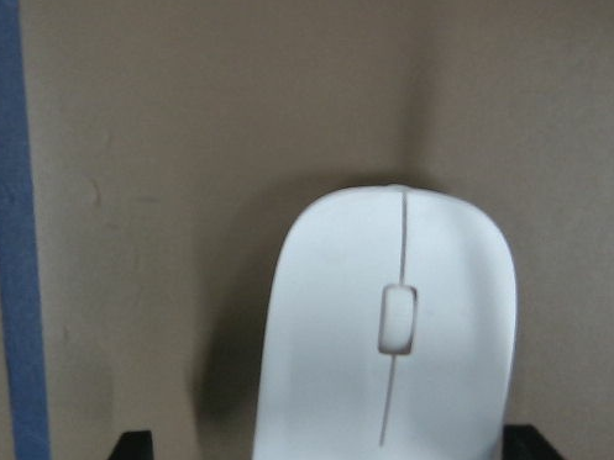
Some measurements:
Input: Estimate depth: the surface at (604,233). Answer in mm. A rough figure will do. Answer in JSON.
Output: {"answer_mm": 144}
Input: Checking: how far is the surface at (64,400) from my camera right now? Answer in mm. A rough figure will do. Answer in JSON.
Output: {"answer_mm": 153}
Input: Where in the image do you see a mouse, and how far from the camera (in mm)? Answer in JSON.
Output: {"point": [391, 347], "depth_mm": 126}
